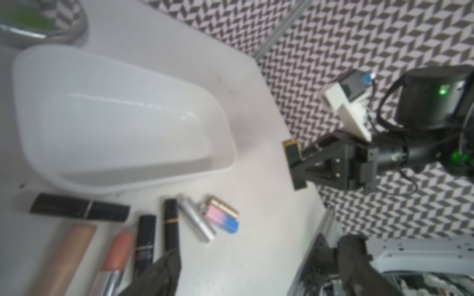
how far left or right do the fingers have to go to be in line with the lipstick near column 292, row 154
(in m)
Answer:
Right: 0.062 meters
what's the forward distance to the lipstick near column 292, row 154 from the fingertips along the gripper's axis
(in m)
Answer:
0.161 meters
